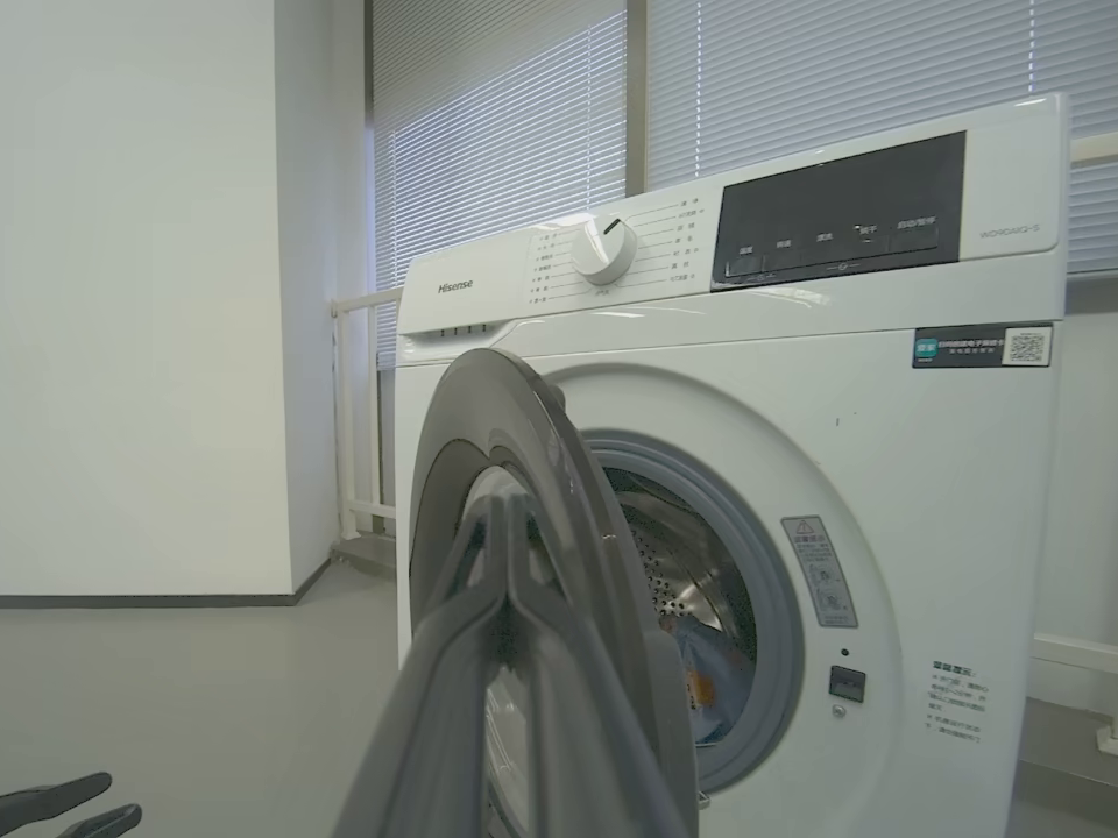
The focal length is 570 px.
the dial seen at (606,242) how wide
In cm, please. 5 centimetres.
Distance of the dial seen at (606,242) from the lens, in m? 0.42 metres.
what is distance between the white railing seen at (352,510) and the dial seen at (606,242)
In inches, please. 67 inches.
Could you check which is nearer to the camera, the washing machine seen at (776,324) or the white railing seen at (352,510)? The washing machine.
